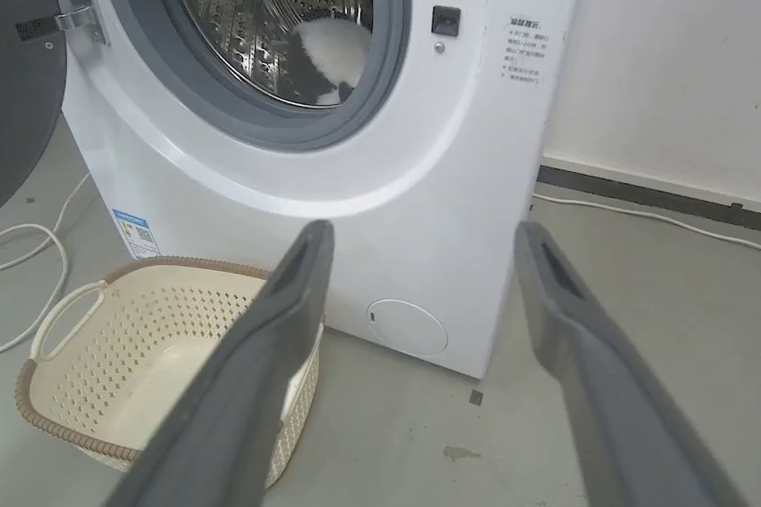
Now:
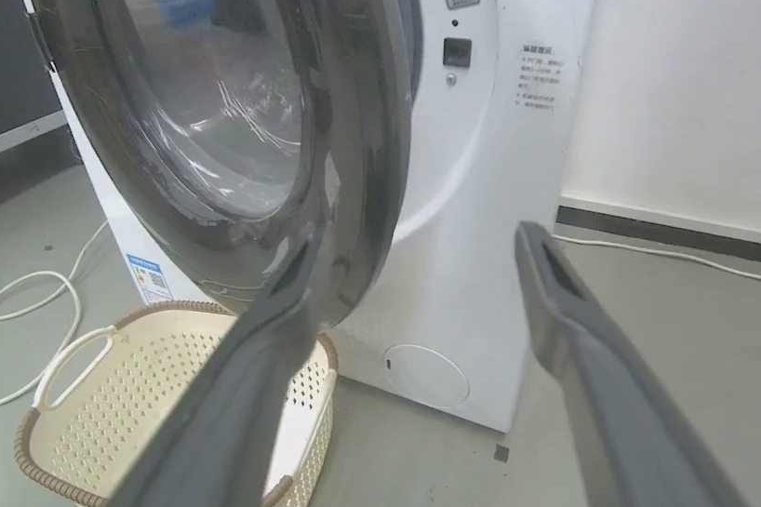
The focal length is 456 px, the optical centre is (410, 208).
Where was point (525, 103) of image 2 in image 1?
[510, 76]
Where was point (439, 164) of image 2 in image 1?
[425, 130]
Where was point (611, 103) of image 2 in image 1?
[596, 65]
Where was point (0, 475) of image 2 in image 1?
[0, 421]
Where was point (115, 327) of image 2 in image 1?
[106, 282]
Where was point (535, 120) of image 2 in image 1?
[519, 93]
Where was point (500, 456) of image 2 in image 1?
[475, 400]
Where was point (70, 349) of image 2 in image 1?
[63, 303]
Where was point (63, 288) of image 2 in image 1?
[49, 241]
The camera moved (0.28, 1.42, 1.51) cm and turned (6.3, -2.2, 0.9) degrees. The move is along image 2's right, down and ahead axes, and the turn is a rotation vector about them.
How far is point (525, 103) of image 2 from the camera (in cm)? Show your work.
Match in image 1: (510, 76)
Lens distortion: small
Without the rotation = (510, 76) rotated by (-6.3, 2.2, -0.9) degrees = (524, 126)
Disparity in y = 126 - 103 = 23 px
Pixels from centre = 126 - 208 = -82 px
Depth = (focal length * move down - pixels from centre * move ahead) / disparity = (456 * 1.42 - (-82) * 1.51) / 23 = (647.52 - (-123.82)) / 23 = 771.34 / 23 = 33.5 cm
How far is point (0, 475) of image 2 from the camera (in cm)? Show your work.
Match in image 1: (0, 421)
Lens distortion: too large to triangulate
Depth ~ 54.5 cm
